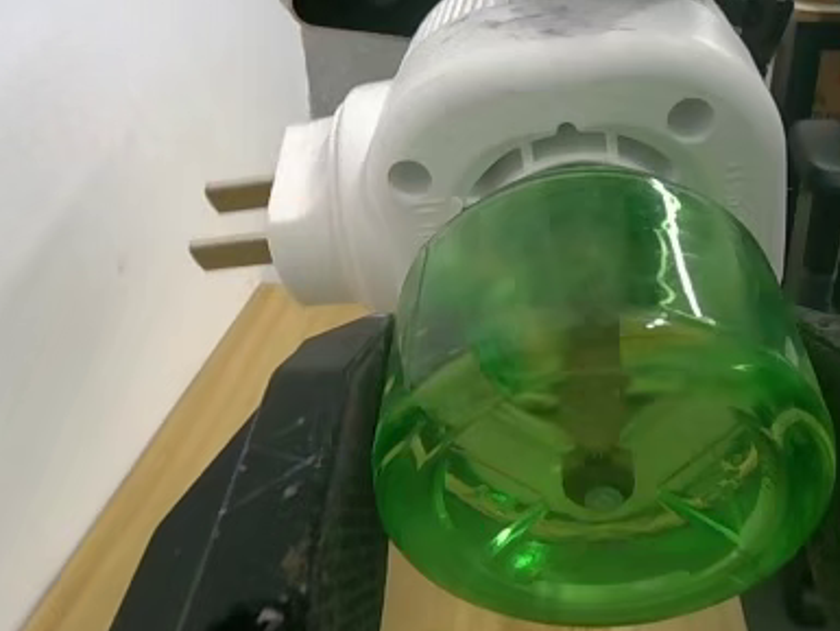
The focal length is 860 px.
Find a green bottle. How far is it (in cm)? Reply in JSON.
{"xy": [605, 446], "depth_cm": 7.7}
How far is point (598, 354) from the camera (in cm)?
7.3
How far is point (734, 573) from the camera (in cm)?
8.0
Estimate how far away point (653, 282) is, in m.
0.077
